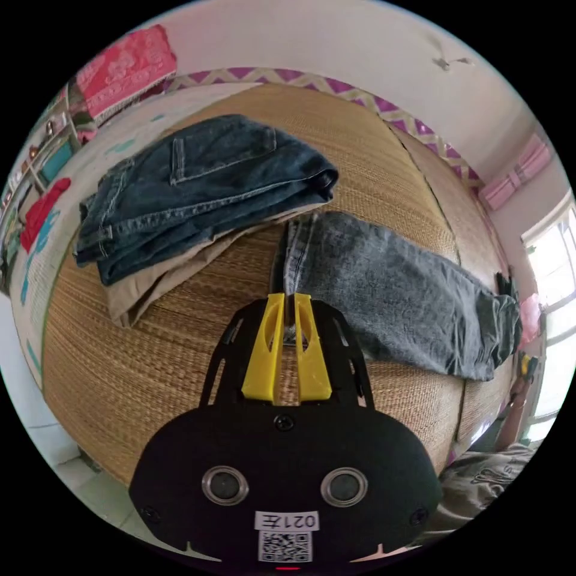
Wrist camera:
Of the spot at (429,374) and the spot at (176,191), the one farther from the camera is the spot at (429,374).
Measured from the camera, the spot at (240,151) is 0.229 m away.
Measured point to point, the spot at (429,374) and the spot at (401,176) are 0.653 m apart.
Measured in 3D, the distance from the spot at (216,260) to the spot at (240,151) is 0.201 m.
